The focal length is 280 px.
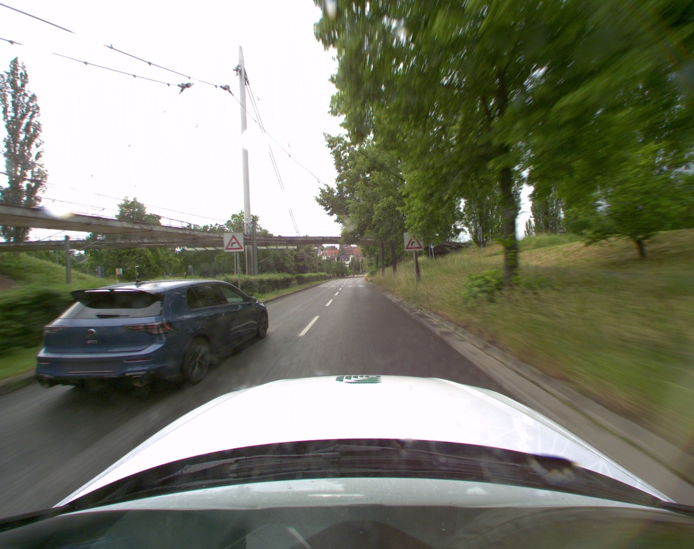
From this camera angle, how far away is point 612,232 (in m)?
11.5

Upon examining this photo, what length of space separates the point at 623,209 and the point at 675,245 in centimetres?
279

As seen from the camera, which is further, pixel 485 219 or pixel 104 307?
pixel 485 219

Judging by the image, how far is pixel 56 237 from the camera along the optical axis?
93.8 ft

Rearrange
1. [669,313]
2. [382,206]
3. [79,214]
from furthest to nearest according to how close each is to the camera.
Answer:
[79,214]
[382,206]
[669,313]

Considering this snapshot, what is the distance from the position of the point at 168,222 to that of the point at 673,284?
93.0 feet

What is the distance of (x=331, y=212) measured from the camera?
21878mm

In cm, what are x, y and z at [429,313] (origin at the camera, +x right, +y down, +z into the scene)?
(250, 116, 822)

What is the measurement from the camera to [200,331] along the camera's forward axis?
4004mm

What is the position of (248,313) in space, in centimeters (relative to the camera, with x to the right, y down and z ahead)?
(-200, 78, 571)

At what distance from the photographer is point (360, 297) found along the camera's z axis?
51.1 feet

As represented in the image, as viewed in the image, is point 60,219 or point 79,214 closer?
point 60,219

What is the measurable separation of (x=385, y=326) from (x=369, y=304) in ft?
16.6

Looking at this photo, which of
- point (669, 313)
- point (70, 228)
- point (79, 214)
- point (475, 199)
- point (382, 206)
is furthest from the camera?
point (70, 228)

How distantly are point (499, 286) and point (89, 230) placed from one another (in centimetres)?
2098

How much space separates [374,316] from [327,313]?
1761 millimetres

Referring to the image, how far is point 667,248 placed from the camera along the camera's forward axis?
10628mm

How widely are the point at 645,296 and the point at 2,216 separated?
63.4 feet

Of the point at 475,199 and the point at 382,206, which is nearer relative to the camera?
the point at 475,199

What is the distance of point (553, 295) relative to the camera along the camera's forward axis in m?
5.13

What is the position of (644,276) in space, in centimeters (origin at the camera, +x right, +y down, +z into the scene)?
(623, 4, 559)

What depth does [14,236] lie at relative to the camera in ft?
124

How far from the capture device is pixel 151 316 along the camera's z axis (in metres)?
3.29
